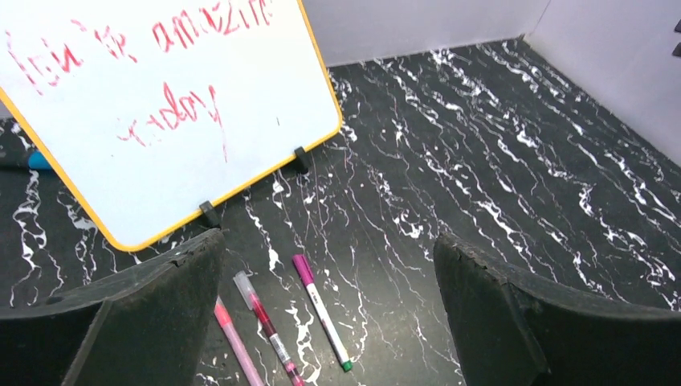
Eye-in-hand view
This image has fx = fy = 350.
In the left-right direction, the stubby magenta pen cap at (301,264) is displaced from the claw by 3.7 centimeters left.
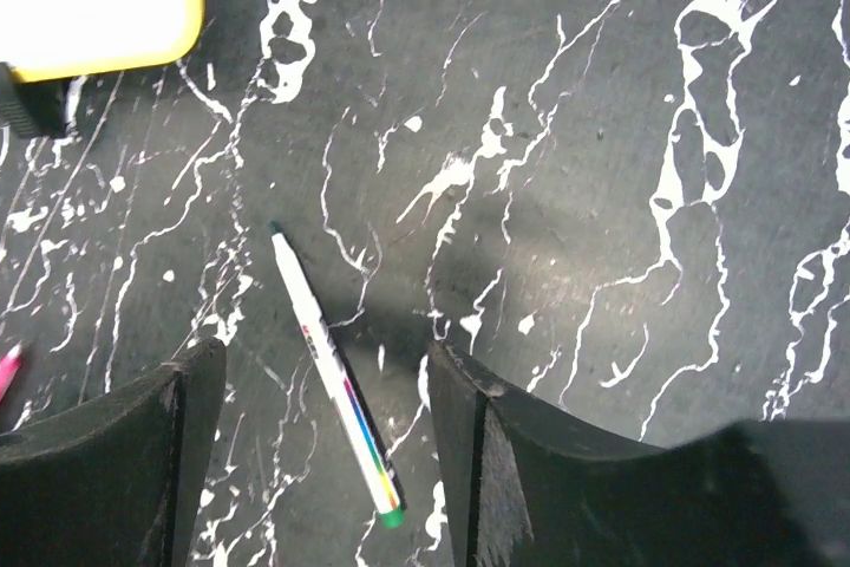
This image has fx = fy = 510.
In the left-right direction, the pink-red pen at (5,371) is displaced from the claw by 16.2 centimeters left.
